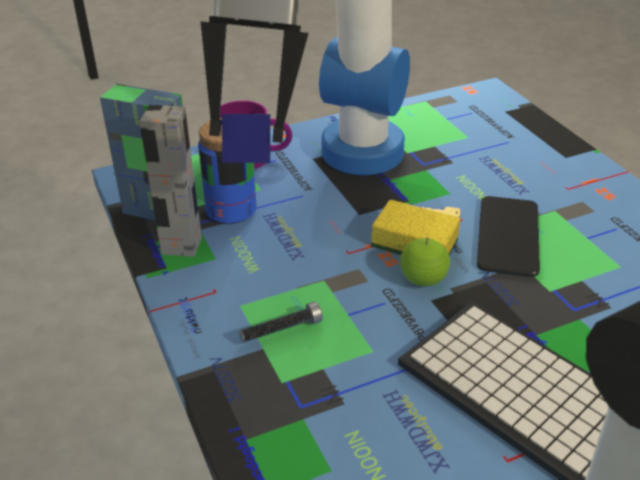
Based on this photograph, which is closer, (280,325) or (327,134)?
(280,325)

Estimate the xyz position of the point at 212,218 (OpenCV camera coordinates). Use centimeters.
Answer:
(-14.6, -2.9, 105.3)

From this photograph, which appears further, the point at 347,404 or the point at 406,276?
the point at 406,276

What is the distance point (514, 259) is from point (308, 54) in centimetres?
262.5

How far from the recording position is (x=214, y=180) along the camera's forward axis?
100.8cm

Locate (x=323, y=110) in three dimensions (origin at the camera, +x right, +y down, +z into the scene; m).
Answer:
(0.014, -0.507, 3.042)

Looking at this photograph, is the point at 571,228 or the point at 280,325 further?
the point at 571,228

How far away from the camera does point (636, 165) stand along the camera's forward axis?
8.913 ft

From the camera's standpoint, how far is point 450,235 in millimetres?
974

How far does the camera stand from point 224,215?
1.04 metres

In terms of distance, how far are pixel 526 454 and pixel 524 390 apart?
7.4 centimetres

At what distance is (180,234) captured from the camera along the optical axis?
97.8 cm

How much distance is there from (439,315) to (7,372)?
1433mm

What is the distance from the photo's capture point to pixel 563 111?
302.5 cm

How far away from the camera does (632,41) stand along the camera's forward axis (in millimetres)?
3536

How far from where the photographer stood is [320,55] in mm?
3437

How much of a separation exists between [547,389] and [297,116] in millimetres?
2317
